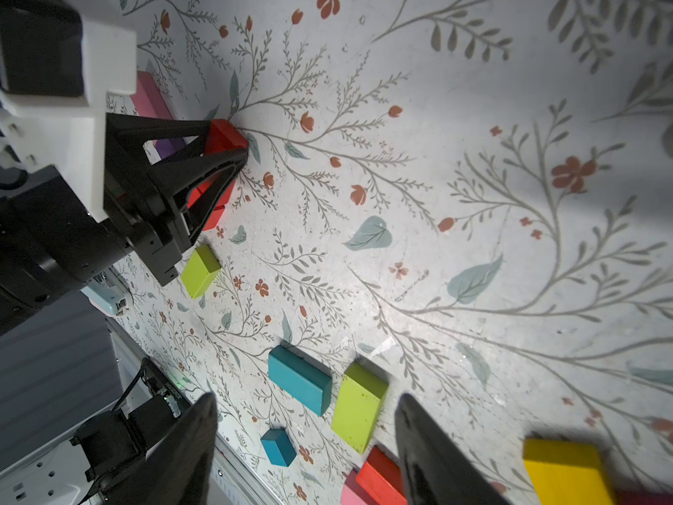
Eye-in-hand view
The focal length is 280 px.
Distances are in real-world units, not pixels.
Question: I'm wondering how far pixel (160,32) is from pixel (454,362). Tell me briefly.
Answer: Straight-line distance, pixel (454,362) to pixel (160,32): 0.338m.

Question: How far is pixel (160,32) from where the picture was taken? Use a full sentence.
Answer: The scene depth at pixel (160,32) is 0.236m.

Question: From where this photo was taken, how far away is pixel (454,362)? Use a full sentence.
Answer: The image puts pixel (454,362) at a depth of 0.174m.

